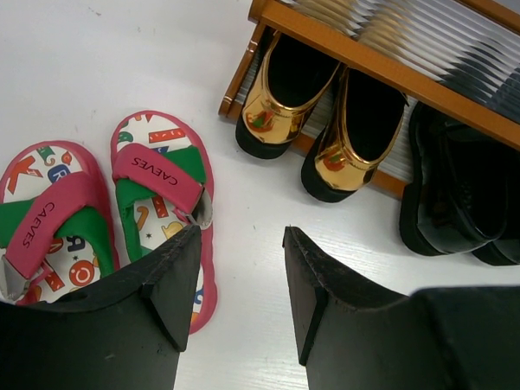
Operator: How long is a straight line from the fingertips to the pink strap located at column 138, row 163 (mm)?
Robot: About 210 millimetres straight-line.
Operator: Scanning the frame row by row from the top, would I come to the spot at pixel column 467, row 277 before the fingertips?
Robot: No.
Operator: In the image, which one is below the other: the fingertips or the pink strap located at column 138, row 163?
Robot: In the image, the fingertips are below the pink strap located at column 138, row 163.
